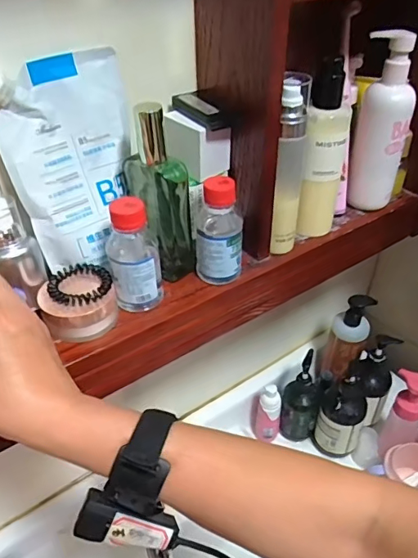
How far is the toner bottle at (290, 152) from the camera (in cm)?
46.1
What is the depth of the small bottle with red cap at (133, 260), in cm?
42.5
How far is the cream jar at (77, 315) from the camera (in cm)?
42.2
